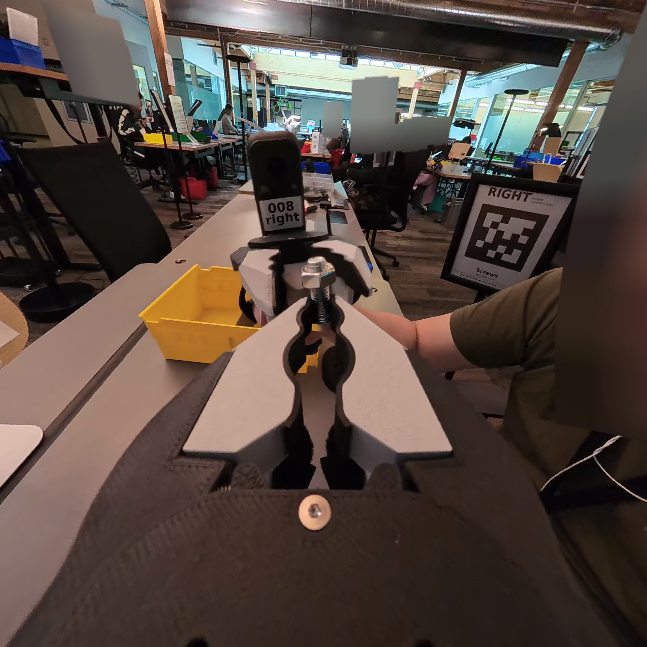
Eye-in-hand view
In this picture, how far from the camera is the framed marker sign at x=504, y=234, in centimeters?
72.2 cm
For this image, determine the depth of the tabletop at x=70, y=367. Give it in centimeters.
46.6 cm
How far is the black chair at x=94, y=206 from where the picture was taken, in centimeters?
85.3 cm
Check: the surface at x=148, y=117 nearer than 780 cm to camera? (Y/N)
Y
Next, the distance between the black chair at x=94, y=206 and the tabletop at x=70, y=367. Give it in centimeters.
65.3 cm
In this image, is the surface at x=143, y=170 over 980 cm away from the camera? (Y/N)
N
